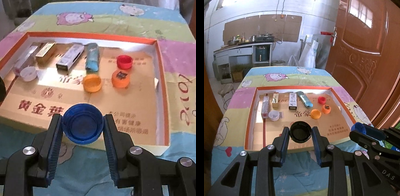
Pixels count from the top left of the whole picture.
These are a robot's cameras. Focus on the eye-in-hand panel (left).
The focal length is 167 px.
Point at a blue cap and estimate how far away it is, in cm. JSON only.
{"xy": [83, 127], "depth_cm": 12.2}
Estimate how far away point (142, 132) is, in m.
0.209
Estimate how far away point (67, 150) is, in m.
0.200
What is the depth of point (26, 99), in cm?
26.5
